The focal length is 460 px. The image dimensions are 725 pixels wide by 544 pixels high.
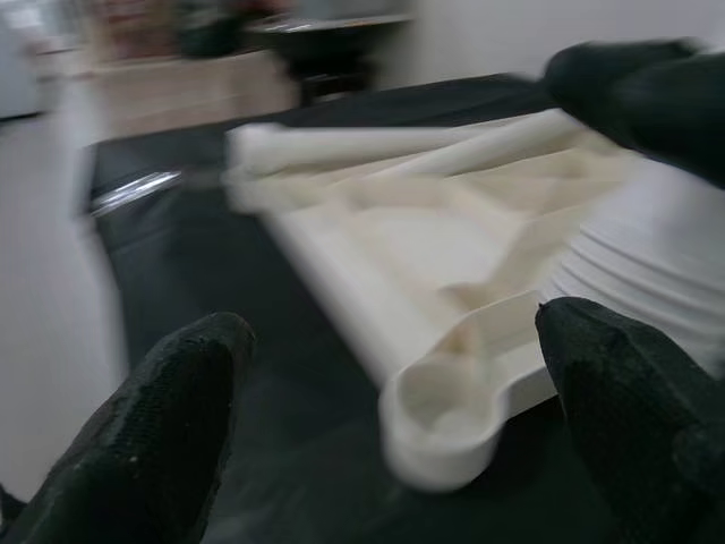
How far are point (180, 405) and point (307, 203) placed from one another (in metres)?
0.402

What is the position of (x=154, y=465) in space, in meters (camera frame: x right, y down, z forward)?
(-0.028, 0.025, 0.062)

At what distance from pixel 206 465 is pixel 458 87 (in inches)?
34.14

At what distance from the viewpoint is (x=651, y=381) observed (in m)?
0.066

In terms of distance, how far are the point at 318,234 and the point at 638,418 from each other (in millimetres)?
371

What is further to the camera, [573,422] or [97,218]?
[97,218]

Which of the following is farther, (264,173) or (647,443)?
(264,173)

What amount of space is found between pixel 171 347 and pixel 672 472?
78 mm

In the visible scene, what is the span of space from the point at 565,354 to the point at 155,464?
2.79 inches

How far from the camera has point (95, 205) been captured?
54.1cm

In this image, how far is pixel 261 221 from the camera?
46.8cm

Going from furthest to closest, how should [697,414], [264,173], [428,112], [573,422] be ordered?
[428,112]
[264,173]
[573,422]
[697,414]

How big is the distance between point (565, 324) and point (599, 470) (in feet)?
0.086

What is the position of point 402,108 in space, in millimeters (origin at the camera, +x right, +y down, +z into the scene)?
(66, -289, 795)

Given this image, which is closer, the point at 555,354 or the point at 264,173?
the point at 555,354

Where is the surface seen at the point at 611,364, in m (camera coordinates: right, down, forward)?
(0.039, 0.014, 0.073)

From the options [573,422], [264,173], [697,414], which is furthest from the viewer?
[264,173]

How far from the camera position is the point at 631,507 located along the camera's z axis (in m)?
0.068

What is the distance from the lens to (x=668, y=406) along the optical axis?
6.3 cm

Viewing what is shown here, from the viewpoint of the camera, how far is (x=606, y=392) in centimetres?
7.4

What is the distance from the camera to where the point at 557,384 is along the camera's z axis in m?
0.091

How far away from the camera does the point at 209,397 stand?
7.8 cm

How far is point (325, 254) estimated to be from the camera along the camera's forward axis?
1.282 feet
